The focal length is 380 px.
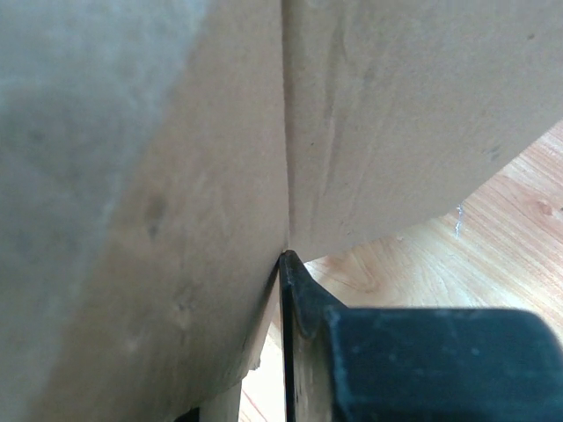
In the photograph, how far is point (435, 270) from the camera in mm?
212

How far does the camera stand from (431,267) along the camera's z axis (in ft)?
0.70

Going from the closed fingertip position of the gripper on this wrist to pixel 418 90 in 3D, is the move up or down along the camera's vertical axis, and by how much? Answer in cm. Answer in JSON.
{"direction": "up", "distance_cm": 4.7}

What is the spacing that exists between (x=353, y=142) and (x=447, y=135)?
3.5 cm

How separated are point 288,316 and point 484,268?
164 millimetres

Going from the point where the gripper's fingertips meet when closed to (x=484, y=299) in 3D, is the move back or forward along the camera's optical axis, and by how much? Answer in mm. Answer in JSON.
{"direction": "forward", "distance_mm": 53}

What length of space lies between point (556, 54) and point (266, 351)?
0.20m

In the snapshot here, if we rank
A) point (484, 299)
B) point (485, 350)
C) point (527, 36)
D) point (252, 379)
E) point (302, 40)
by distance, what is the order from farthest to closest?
point (252, 379), point (484, 299), point (527, 36), point (302, 40), point (485, 350)

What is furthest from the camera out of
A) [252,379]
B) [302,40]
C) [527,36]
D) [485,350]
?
[252,379]

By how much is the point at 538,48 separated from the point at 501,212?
0.440 ft

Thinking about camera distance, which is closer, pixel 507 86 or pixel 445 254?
pixel 507 86

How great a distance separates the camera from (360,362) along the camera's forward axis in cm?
3.1

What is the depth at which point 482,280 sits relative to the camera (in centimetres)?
20.4

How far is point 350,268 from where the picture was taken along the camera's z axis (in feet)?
0.73

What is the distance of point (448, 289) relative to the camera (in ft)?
0.68

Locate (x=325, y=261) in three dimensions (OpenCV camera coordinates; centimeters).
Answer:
(2.7, 3.0, 22.8)

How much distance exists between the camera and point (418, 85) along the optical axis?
9.0 cm

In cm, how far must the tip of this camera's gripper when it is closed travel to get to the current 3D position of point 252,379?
11.2

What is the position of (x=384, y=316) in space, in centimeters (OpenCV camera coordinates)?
(0.9, 0.9, 3.4)

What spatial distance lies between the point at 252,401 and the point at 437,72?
0.20 metres

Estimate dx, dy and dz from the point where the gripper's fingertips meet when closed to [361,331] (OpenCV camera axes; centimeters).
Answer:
(1.4, -0.7, -11.6)

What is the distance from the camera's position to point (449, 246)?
0.696ft

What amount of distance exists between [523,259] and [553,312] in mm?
29

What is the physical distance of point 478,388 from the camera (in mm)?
30

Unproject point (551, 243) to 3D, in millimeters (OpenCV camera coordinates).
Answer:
(143, 18, 200)

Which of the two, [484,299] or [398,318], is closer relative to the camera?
[398,318]

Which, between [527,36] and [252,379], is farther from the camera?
[252,379]
